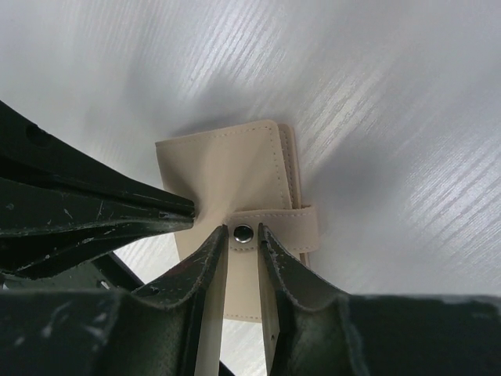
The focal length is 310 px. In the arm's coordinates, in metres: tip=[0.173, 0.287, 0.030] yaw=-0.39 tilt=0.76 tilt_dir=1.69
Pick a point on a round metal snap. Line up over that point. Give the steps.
Round metal snap: pixel (244, 233)
Where the gripper would land: (247, 229)
Offset right in the picture ≈ -0.002 m
Offset up in the picture ≈ -0.002 m
Picture right, in the arm's axes = (cos(yaw), sin(yaw)) = (cos(-0.39), sin(-0.39)) = (0.925, -0.380)
Picture up, in the arm's axes = (-sin(yaw), cos(yaw)) = (0.380, 0.925)
Move = offset right × picture right + offset up × picture up = -0.002 × (0.925, -0.380) + (-0.002) × (0.380, 0.925) = (-0.003, -0.001) m
Target = tip + move = (0.173, 0.287) + (-0.003, -0.001) = (0.170, 0.286) m
Length of the move = √((-0.003)² + (-0.001)²) = 0.003 m
Lined up already (within 0.02 m)? 0.003 < 0.02, so yes
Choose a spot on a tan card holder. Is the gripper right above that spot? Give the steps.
Tan card holder: pixel (239, 174)
Where the gripper would land: (247, 229)
Offset right in the picture ≈ -0.006 m
Offset up in the picture ≈ 0.027 m
Picture right, in the arm's axes = (cos(yaw), sin(yaw)) = (cos(-0.39), sin(-0.39)) = (0.925, -0.380)
Picture up, in the arm's axes = (-sin(yaw), cos(yaw)) = (0.380, 0.925)
Move = offset right × picture right + offset up × picture up = -0.006 × (0.925, -0.380) + 0.027 × (0.380, 0.925) = (0.005, 0.027) m
Target = tip + move = (0.173, 0.287) + (0.005, 0.027) = (0.178, 0.314) m
Length of the move = √(0.005² + 0.027²) = 0.027 m
Lined up (within 0.02 m)? 0.027 ≥ 0.02, so no
